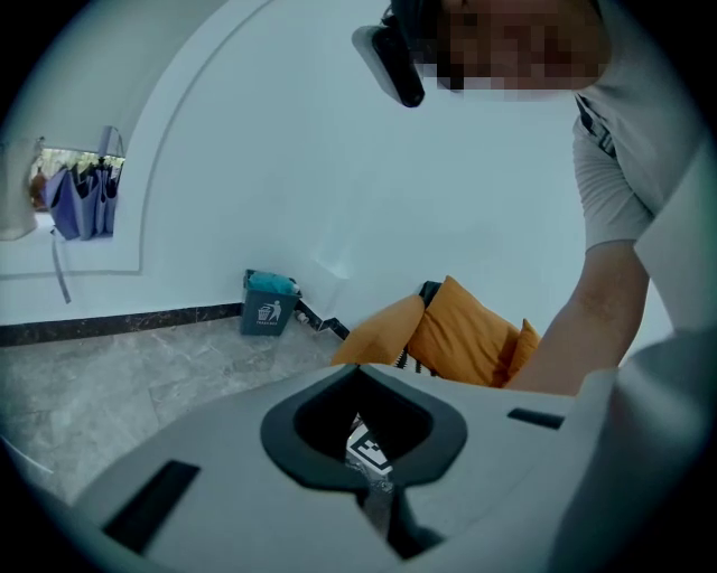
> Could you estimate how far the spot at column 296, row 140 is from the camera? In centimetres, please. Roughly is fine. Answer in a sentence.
It's roughly 53 centimeters from the lens.
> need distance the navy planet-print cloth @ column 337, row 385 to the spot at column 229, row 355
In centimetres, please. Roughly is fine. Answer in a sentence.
I don't see a navy planet-print cloth.
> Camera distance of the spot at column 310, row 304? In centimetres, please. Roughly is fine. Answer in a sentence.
The depth is 113 centimeters.
